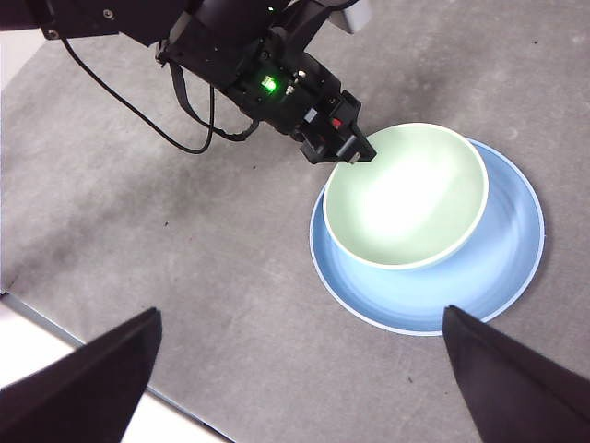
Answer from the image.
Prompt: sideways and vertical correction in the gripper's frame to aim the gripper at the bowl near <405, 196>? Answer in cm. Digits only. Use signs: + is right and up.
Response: [9.8, -5.1]

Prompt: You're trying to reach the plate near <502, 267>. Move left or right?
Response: right

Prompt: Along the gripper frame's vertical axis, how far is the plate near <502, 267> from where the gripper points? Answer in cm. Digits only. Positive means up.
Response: -9.3

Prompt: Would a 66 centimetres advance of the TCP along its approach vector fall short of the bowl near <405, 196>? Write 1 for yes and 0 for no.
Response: 0

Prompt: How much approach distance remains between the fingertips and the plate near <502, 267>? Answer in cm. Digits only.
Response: 21.1

